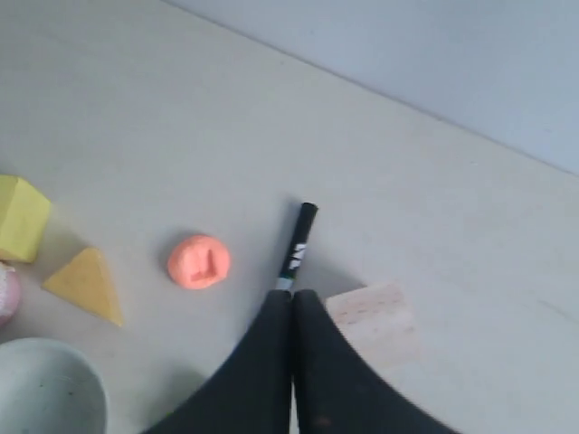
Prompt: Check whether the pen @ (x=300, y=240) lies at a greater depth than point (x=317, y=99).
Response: No

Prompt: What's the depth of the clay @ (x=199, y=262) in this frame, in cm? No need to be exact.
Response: About 40cm.

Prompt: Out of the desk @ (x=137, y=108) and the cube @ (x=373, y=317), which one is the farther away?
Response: That would be the desk.

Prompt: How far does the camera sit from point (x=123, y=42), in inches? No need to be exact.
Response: Around 20in.

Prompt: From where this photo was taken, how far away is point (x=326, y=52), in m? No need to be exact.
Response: About 0.48m from the camera.

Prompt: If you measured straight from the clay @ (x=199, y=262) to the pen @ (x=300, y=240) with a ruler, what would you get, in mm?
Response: I'd say 94mm.

